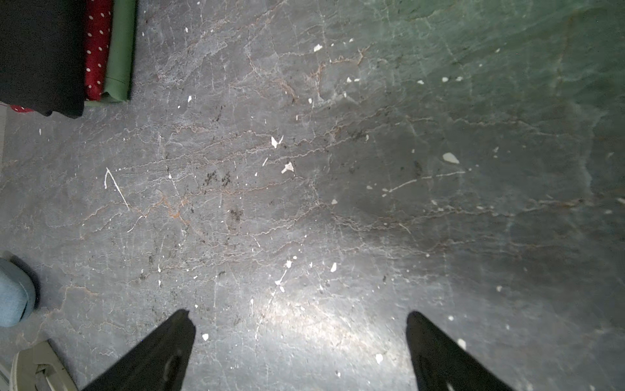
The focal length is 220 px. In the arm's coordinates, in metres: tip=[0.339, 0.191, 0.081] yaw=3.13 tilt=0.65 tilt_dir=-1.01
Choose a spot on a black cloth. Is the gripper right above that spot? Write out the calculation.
Black cloth: at (42, 56)
Going straight down, the gripper lands at: (339, 278)
Gap right in the image ≈ -0.265 m
Gap up in the image ≈ 0.179 m
Image right, in the arm's axes = (cos(yaw), sin(yaw)) = (cos(3.13), sin(3.13)) = (-1.000, 0.012)
Image up, in the arm's axes = (-sin(yaw), cos(yaw)) = (-0.012, -1.000)
Move = gap right × image right + gap up × image up = -0.265 × (-1.000, 0.012) + 0.179 × (-0.012, -1.000) = (0.263, -0.182) m
Target = tip + move = (0.339, 0.191) + (0.263, -0.182) = (0.602, 0.009) m
Length of the move = √(0.263² + (-0.182)²) = 0.320 m
Lined up (within 0.02 m)? 0.320 ≥ 0.02, so no
